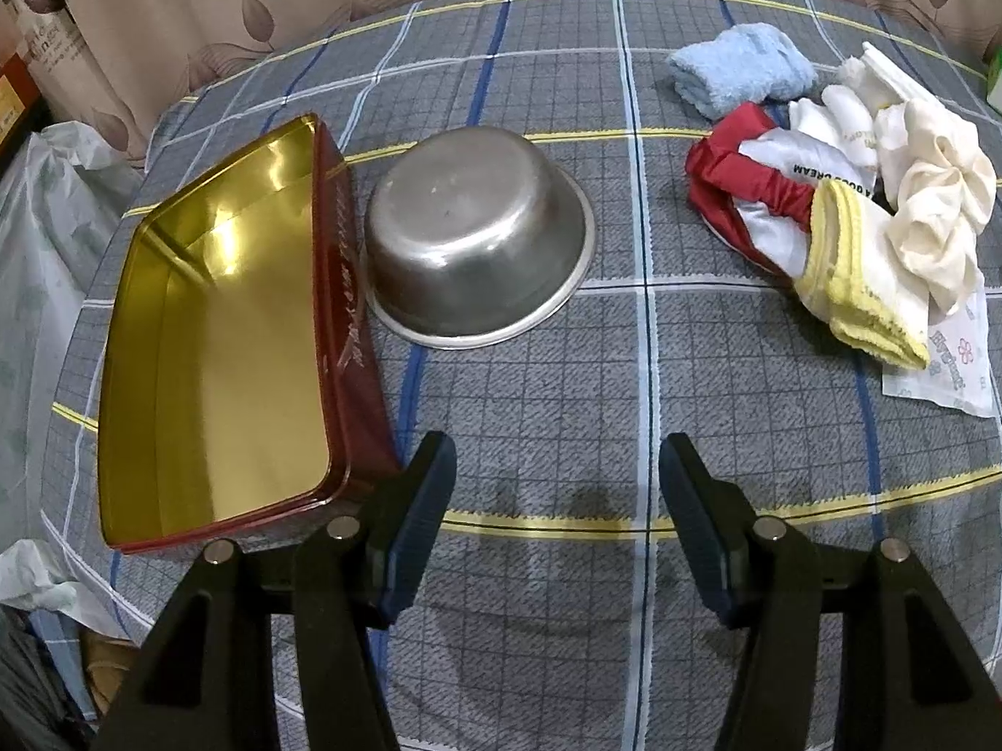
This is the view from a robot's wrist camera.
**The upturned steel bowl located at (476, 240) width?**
Roughly 11.2 centimetres.

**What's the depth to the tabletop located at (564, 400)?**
Roughly 18.3 centimetres.

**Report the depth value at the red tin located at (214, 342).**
Roughly 21.8 centimetres.

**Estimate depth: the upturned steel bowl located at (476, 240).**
Roughly 18.0 centimetres.

